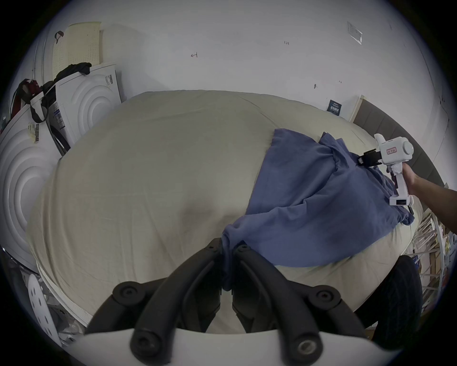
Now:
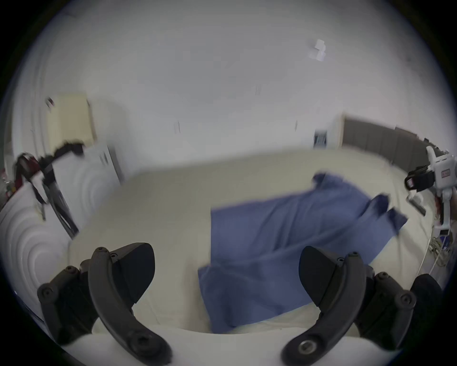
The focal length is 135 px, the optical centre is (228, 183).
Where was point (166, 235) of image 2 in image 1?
[175, 137]
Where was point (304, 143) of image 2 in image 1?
[318, 105]
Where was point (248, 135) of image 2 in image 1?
[266, 79]
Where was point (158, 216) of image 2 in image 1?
[165, 123]
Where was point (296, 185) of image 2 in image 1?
[309, 129]
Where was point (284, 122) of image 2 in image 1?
[304, 78]
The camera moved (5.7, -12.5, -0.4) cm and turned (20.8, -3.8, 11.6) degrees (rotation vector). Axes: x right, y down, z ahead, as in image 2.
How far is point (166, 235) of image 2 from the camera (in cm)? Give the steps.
Same point in image 1: (175, 137)
Lens distortion: too large to triangulate
Depth ≈ 36.0 cm
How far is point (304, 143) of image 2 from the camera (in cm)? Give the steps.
Same point in image 1: (318, 105)
Lens distortion: too large to triangulate
Depth ≈ 110.8 cm
